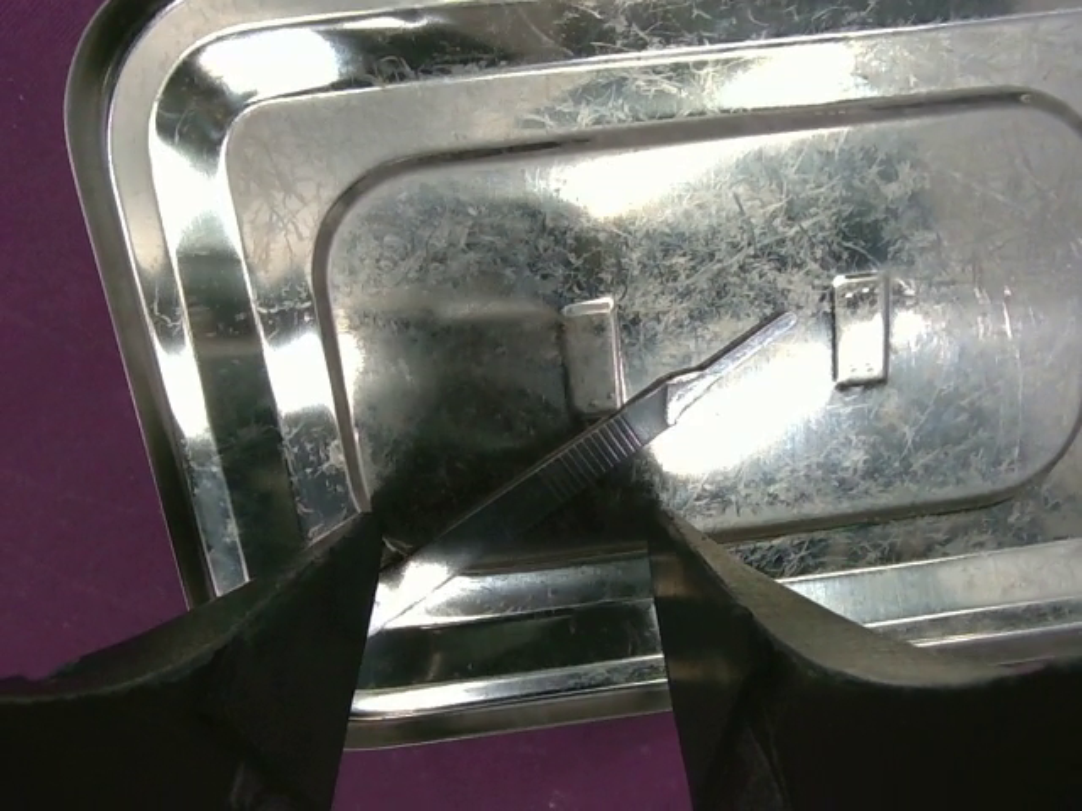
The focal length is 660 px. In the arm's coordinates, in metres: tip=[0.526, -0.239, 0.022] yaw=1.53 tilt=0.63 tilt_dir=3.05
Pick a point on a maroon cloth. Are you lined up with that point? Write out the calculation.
Maroon cloth: pixel (88, 573)
Where the gripper would land, going straight down: (515, 517)
Offset right in the image ≈ -0.097 m
Offset up in the image ≈ -0.013 m
Image right, in the arm's axes = (cos(yaw), sin(yaw)) = (cos(1.53), sin(1.53)) = (0.041, 0.999)
Image up, in the arm's axes = (-sin(yaw), cos(yaw)) = (-0.999, 0.041)
Move = offset right · image right + offset up · image up = -0.097 · (0.041, 0.999) + (-0.013) · (-0.999, 0.041) = (0.009, -0.097) m
New position = tip + move = (0.526, -0.239) + (0.009, -0.097) = (0.535, -0.336) m
Length of the move = √(0.009² + (-0.097)²) = 0.097 m
Lined up (within 0.02 m)? 0.097 ≥ 0.02, so no
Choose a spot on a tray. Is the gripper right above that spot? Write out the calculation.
Tray: pixel (403, 235)
Where the gripper would land, going straight down: (515, 517)
Offset right in the image ≈ -0.023 m
Offset up in the image ≈ 0.061 m
Image right, in the arm's axes = (cos(yaw), sin(yaw)) = (cos(1.53), sin(1.53)) = (0.041, 0.999)
Image up, in the arm's axes = (-sin(yaw), cos(yaw)) = (-0.999, 0.041)
Move = offset right · image right + offset up · image up = -0.023 · (0.041, 0.999) + 0.061 · (-0.999, 0.041) = (-0.062, -0.020) m
New position = tip + move = (0.526, -0.239) + (-0.062, -0.020) = (0.464, -0.259) m
Length of the move = √((-0.062)² + (-0.020)²) = 0.065 m
Lined up (within 0.02 m)? 0.065 ≥ 0.02, so no
